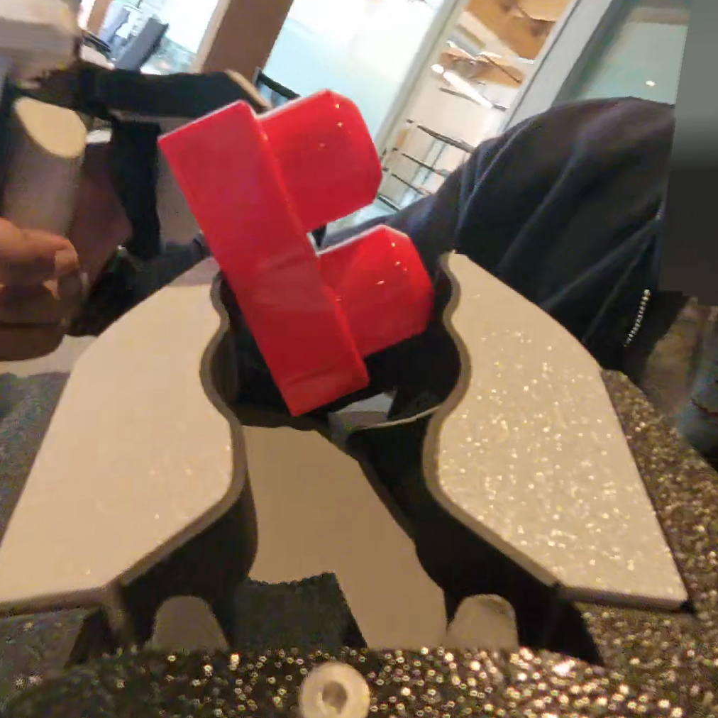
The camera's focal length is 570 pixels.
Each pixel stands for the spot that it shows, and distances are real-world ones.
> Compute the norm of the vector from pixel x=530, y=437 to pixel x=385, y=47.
173.0 inches.
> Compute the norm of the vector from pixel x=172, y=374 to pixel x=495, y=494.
2.0 inches.
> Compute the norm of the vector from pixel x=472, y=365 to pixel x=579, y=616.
1.6 inches.
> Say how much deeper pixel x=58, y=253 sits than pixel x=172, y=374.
4.9 inches.
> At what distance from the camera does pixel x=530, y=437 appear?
3.2 inches.
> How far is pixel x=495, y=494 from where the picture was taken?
2.9 inches.
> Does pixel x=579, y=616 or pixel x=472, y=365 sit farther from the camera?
Pixel x=472, y=365.
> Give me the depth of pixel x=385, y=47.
152.5 inches.
